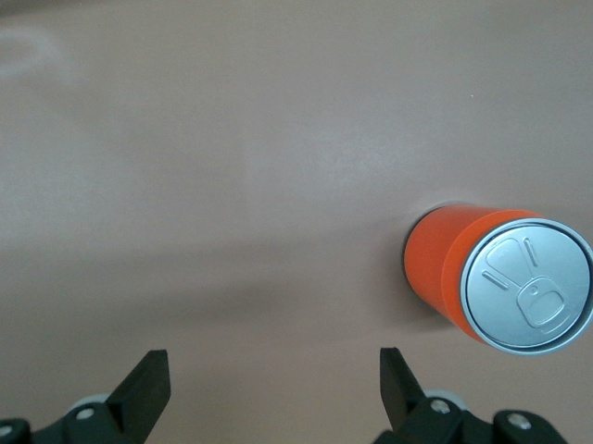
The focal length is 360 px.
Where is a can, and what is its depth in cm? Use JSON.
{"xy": [507, 273], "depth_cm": 41.3}
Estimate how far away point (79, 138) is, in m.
0.59
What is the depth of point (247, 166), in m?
0.60
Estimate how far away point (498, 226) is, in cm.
41.4
